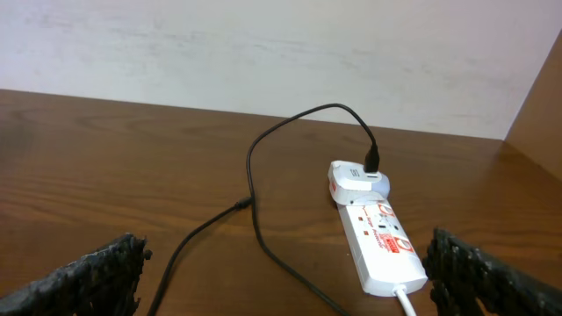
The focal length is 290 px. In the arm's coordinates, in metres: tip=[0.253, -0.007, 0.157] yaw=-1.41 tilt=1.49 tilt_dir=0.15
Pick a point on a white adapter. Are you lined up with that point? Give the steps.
White adapter: pixel (391, 271)
Spot straight below the gripper: below the image
Error right in the image: about 0.120 m
Error up in the image: about 0.118 m
Image right, in the arm's axes = (cos(yaw), sin(yaw)) = (cos(-1.41), sin(-1.41)) = (0.160, -0.987)
Image up, in the arm's axes = (-sin(yaw), cos(yaw)) = (0.987, 0.160)
Move = error right * image right + error up * image up = 0.120 * (0.160, -0.987) + 0.118 * (0.987, 0.160) = (0.136, -0.100) m
Target = tip + move = (0.253, -0.007) + (0.136, -0.100) = (0.389, -0.107) m
Distance to move = sqrt(0.136^2 + (-0.100)^2) = 0.169 m
Lined up (within 0.02 m)? 0.169 >= 0.02, so no
